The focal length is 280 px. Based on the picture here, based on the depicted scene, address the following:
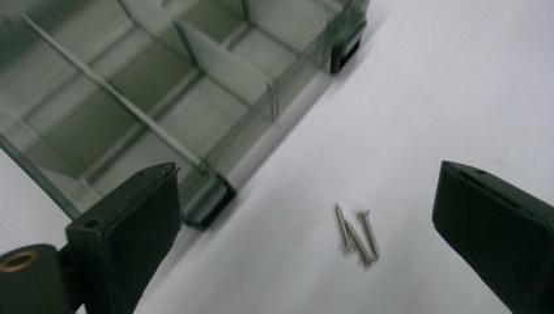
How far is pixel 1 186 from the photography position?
0.26 metres

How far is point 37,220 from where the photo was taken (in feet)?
0.78
